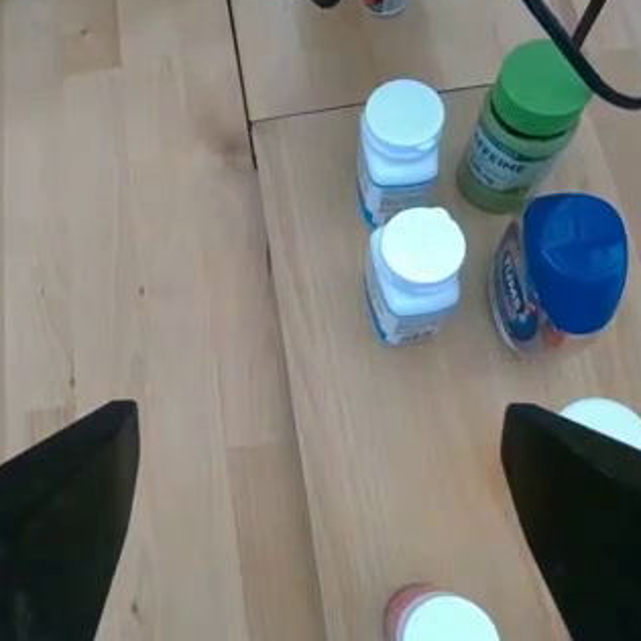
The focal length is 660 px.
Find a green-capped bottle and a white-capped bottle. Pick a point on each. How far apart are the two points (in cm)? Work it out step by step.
Green-capped bottle: at (536, 100), depth ≈ 31.3 cm
White-capped bottle: at (401, 121), depth ≈ 33.0 cm
Gap in the image plane ≈ 6.1 cm
Depth gap = 33.0 - 31.3 = 1.7 cm
Total distance = sqrt(gap in the image plane^2 + depth gap^2) = sqrt(6.1^2 + 1.7^2) = 6.3 cm
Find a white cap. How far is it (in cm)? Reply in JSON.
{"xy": [613, 414], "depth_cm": 29.3}
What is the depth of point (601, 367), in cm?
36.8
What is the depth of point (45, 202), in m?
0.48
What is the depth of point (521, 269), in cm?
32.4
